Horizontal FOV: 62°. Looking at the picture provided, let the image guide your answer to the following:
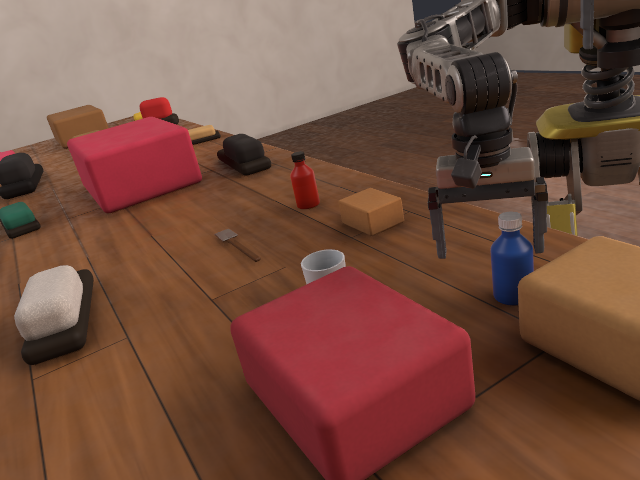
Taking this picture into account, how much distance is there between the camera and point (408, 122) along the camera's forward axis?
4.903m

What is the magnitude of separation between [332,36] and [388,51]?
75.4 centimetres

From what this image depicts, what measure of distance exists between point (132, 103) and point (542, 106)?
3.568 metres

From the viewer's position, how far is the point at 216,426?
0.606 m

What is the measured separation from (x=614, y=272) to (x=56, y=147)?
99.28 inches

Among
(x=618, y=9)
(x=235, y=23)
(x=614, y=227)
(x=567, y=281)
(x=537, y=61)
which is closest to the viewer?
(x=567, y=281)

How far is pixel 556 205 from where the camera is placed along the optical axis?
3.965 feet

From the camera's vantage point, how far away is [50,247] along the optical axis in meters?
1.260

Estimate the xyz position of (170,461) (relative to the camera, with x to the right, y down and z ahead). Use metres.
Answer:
(-0.160, 0.237, 0.571)

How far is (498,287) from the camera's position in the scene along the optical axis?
27.64 inches

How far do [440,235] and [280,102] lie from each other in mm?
5030

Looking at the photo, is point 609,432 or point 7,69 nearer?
point 609,432

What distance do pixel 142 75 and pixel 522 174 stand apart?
185.63 inches

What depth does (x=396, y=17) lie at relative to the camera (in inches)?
233.16

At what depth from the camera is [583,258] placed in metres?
0.607

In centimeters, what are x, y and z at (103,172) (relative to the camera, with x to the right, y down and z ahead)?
(-55.2, -17.2, 136.2)

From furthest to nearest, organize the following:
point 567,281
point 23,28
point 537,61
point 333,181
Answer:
point 537,61 > point 23,28 > point 333,181 > point 567,281

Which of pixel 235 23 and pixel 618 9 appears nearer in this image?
pixel 618 9

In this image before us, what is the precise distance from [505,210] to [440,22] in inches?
85.26

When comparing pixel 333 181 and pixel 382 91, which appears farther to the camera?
pixel 382 91

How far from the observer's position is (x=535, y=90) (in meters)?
5.067

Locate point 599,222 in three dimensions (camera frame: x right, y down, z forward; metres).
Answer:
(1.324, -0.083, 2.531)

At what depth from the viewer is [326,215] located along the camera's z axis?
3.639 ft
